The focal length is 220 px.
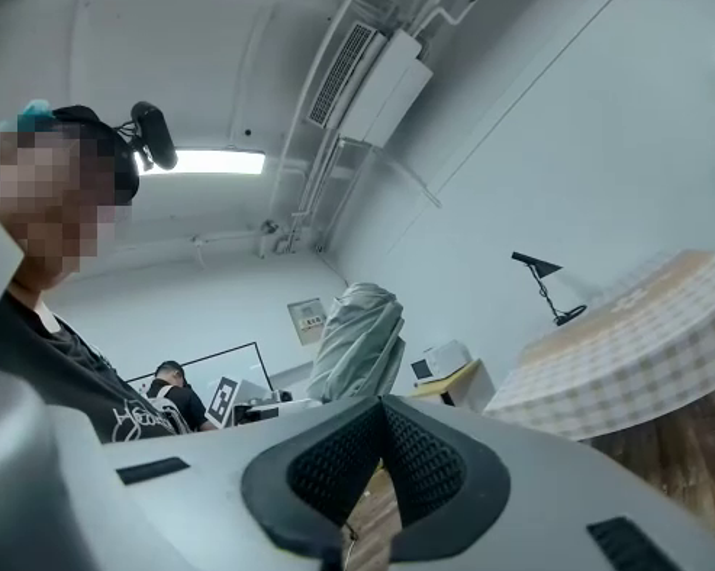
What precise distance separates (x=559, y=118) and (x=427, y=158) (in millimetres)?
1161

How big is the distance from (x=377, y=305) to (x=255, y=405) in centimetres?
18.0

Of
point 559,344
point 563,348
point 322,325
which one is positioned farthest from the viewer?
point 322,325

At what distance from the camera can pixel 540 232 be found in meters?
1.19

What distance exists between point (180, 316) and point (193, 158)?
64.29 inches

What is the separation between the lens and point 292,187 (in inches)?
97.04

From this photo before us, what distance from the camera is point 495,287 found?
1531 millimetres

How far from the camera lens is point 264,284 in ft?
8.96

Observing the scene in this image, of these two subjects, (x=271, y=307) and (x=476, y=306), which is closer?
(x=476, y=306)

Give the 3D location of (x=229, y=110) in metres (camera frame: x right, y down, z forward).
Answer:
(-1.210, -1.591, 1.581)

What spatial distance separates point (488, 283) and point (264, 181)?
2.52 meters

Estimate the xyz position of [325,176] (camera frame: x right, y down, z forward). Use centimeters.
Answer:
(-38.1, -124.9, 236.7)

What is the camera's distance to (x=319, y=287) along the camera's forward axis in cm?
306.2

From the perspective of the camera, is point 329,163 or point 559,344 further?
point 329,163

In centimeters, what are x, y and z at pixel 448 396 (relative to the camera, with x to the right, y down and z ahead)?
(78.0, 97.3, 167.8)

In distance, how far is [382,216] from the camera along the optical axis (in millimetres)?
2427

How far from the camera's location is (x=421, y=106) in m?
1.75

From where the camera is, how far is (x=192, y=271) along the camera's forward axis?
240.5 centimetres

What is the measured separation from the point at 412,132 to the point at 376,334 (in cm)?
238.3

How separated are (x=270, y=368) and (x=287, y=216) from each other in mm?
1861

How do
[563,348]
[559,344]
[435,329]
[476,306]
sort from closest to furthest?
[563,348] → [559,344] → [476,306] → [435,329]

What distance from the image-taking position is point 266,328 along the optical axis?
8.026 ft

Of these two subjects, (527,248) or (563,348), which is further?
(527,248)
